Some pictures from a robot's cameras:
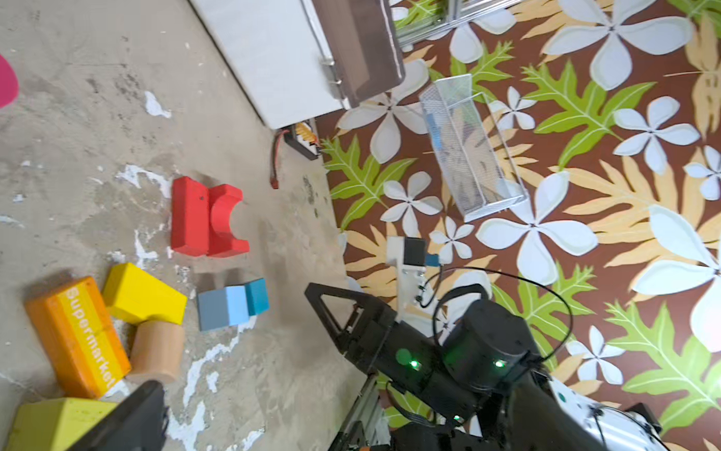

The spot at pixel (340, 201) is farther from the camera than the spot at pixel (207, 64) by 49.9 cm.
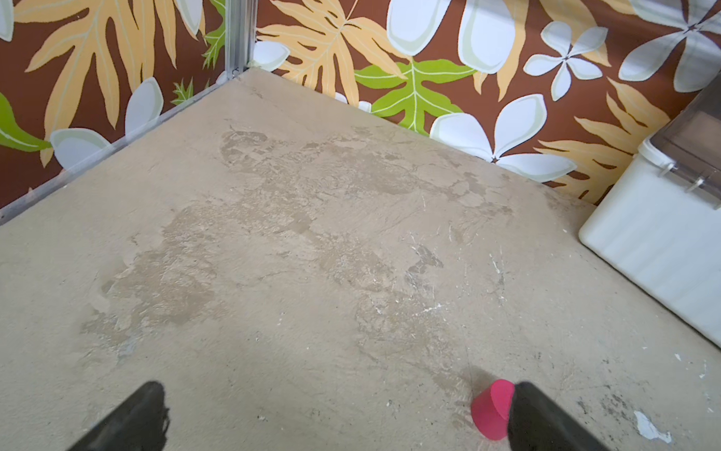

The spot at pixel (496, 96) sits 54.3 cm from the camera.
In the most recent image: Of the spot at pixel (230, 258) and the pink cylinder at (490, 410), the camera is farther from the spot at pixel (230, 258).
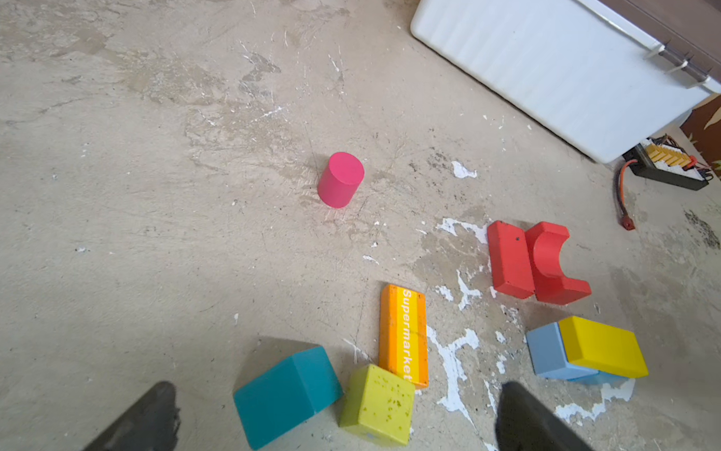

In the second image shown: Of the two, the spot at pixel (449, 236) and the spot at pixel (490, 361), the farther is the spot at pixel (449, 236).
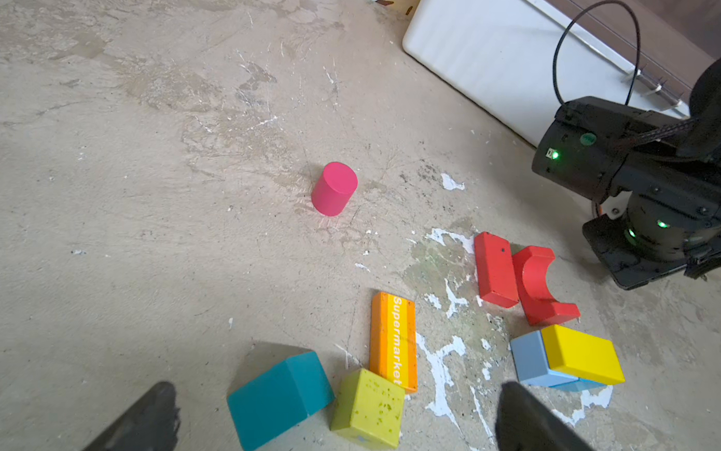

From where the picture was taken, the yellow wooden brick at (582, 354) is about 27.0 cm away.
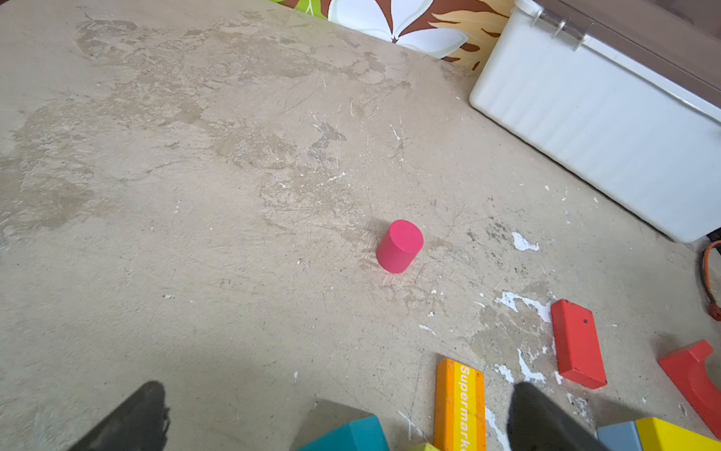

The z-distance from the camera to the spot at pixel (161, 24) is 38.2 cm.
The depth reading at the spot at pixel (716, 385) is 34.2 cm.
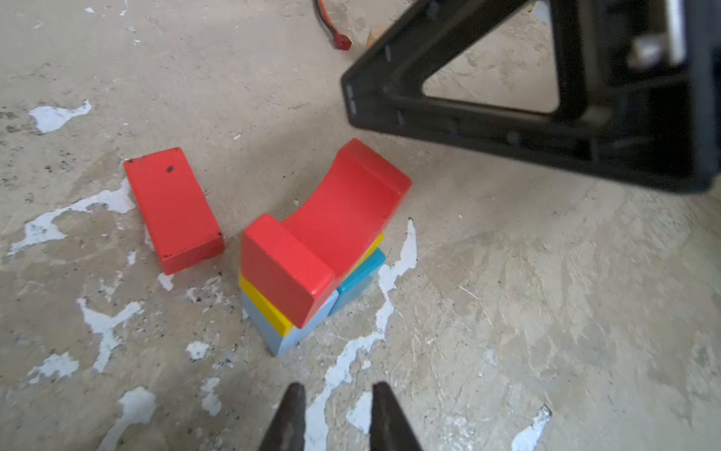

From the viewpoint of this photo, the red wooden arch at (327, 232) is 12.5 cm away.
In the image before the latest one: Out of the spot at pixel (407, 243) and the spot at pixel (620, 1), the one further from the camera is the spot at pixel (620, 1).
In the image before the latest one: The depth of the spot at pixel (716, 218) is 40.9 cm.
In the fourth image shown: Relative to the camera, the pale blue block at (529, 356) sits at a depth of 28.4 cm.
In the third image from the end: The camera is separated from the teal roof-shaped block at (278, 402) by 18.7 cm.
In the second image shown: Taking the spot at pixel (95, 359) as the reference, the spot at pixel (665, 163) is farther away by 14.4 cm.
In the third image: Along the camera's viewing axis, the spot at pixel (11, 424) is 15.2 cm out.
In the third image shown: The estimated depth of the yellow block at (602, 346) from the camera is 25.9 cm.
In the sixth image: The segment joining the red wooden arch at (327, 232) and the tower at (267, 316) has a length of 3.8 cm.
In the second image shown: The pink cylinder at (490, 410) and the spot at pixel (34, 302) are 33.9 cm apart.
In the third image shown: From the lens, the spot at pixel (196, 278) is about 21.3 cm away.
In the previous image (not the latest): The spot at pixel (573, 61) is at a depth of 39.2 cm.
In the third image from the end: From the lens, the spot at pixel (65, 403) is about 16.4 cm away.
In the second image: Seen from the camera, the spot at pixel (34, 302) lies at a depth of 24.2 cm.
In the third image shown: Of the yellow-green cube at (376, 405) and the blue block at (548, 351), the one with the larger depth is the blue block.
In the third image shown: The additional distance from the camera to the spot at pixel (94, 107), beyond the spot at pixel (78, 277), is 5.0 cm.
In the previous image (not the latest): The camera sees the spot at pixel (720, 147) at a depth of 37.1 cm.
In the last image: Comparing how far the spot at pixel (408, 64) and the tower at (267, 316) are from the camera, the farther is the tower at (267, 316).
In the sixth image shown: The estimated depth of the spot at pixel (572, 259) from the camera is 24.8 cm.
